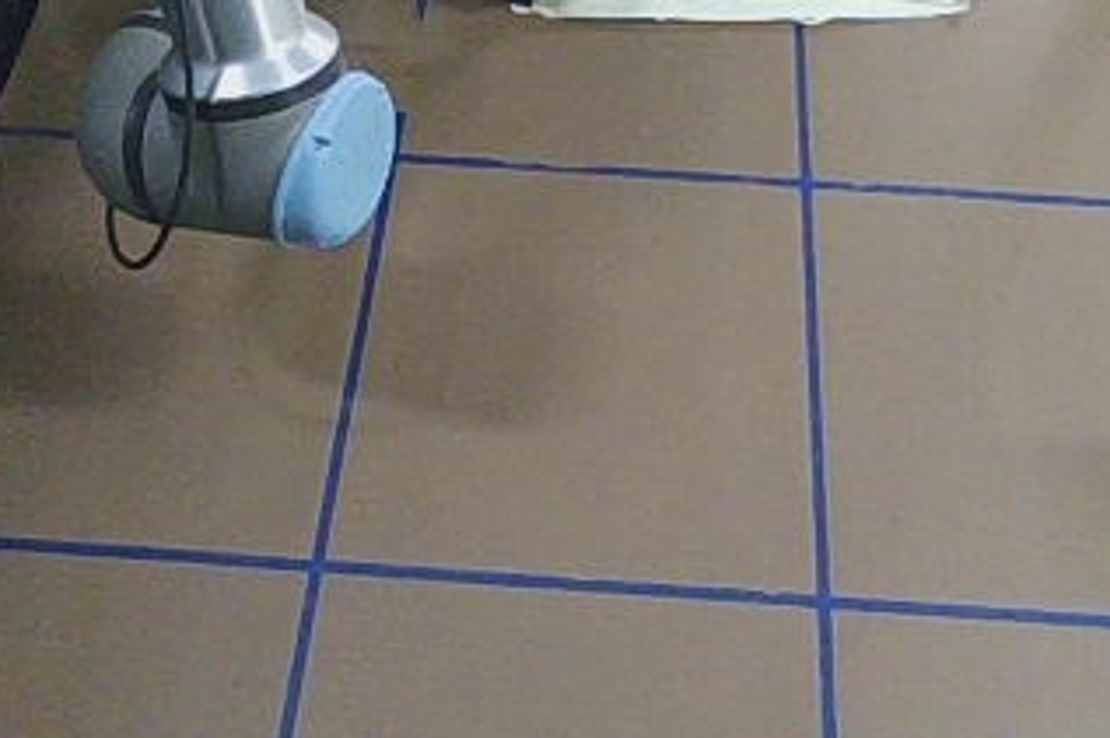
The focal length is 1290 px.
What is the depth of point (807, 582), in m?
1.014
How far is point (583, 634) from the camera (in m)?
0.989
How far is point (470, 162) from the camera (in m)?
1.251
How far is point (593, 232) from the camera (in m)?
1.202
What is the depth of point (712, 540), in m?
1.034
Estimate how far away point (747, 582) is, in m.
1.015
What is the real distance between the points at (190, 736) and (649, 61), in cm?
74.8
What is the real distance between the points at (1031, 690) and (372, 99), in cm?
65.5
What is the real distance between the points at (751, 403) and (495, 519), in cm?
23.8
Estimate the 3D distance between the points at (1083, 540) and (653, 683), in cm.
36.5
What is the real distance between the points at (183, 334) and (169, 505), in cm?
15.9
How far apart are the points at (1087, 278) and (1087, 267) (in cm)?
1.1
